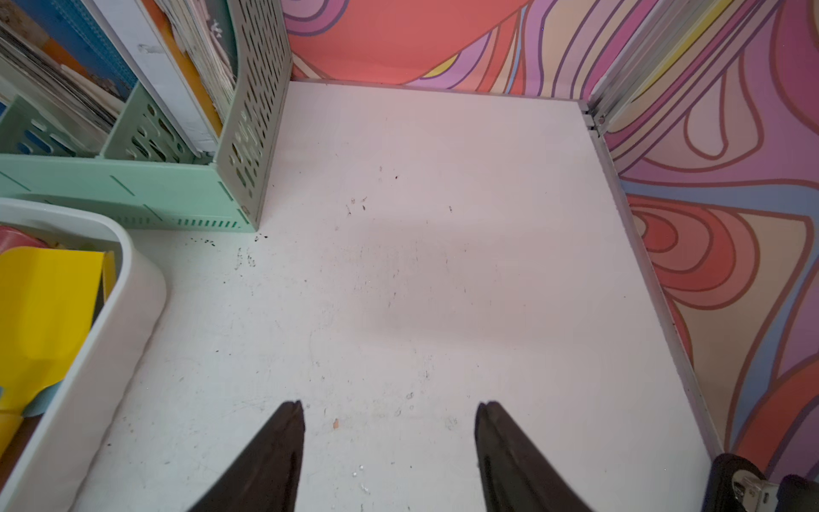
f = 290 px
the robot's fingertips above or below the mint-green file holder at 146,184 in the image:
Below.
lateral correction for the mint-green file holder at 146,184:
Left.
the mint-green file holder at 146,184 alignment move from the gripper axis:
20 cm to the left, then 3 cm up.
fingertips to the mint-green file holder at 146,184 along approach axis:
17 cm.
